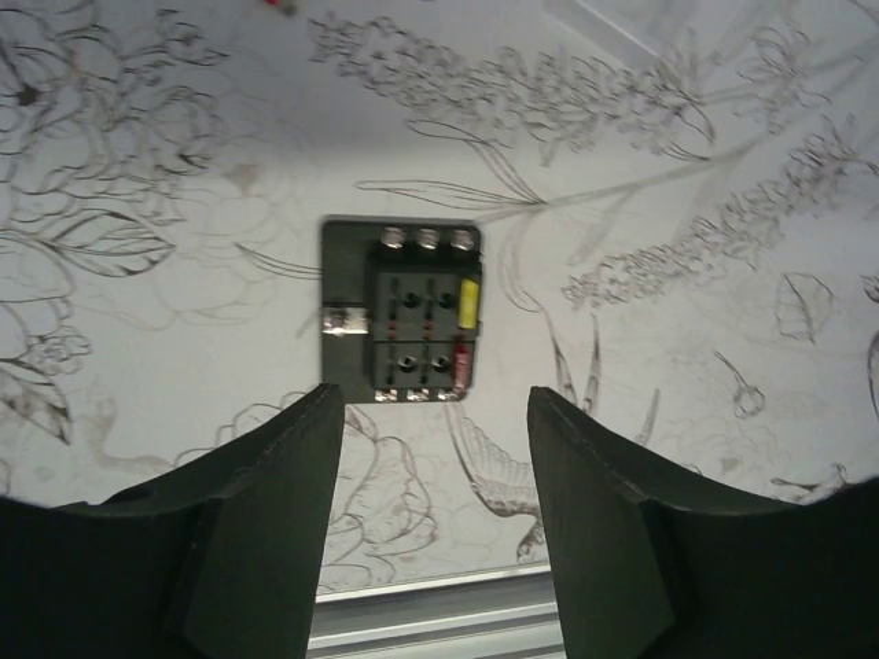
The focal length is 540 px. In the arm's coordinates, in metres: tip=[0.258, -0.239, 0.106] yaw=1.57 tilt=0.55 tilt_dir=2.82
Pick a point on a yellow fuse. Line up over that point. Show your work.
Yellow fuse: at (469, 305)
Going straight down, the gripper lands at: (387, 306)
Offset right in the picture ~ 0.035 m
Offset up in the picture ~ -0.001 m
Picture right, in the arm's axes = (cos(yaw), sin(yaw)) = (cos(1.57), sin(1.57)) = (0.001, 1.000)
Picture up, in the arm's axes = (-sin(yaw), cos(yaw)) = (-1.000, 0.001)
Move = offset right * picture right + offset up * picture up = 0.035 * (0.001, 1.000) + (-0.001) * (-1.000, 0.001) = (0.001, 0.035) m
Goal = tip + move = (0.258, -0.239) + (0.001, 0.035) = (0.259, -0.204) m
Distance to move = sqrt(0.001**2 + 0.035**2) = 0.035 m
Lined up before moving (within 0.02 m)? 0.035 >= 0.02, so no
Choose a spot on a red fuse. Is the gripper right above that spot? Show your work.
Red fuse: at (462, 357)
Going straight down, the gripper lands at: (387, 306)
Offset right in the picture ~ 0.033 m
Offset up in the picture ~ -0.026 m
Picture right, in the arm's axes = (cos(yaw), sin(yaw)) = (cos(1.57), sin(1.57)) = (0.001, 1.000)
Picture up, in the arm's axes = (-sin(yaw), cos(yaw)) = (-1.000, 0.001)
Move = offset right * picture right + offset up * picture up = 0.033 * (0.001, 1.000) + (-0.026) * (-1.000, 0.001) = (0.026, 0.033) m
Goal = tip + move = (0.258, -0.239) + (0.026, 0.033) = (0.284, -0.206) m
Distance to move = sqrt(0.026**2 + 0.033**2) = 0.042 m
Lined up (within 0.02 m)? 0.042 >= 0.02, so no
